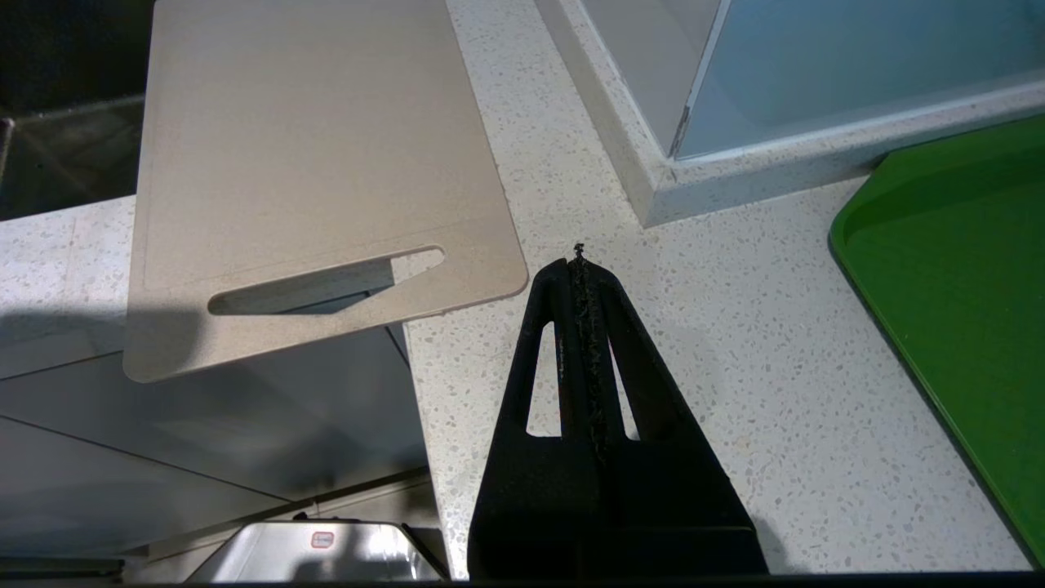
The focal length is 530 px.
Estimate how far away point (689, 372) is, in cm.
30.4
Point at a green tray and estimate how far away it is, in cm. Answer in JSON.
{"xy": [937, 229], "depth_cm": 34.7}
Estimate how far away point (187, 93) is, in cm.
41.8
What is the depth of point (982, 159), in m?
0.342
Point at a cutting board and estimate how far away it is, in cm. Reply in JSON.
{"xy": [317, 172], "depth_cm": 37.8}
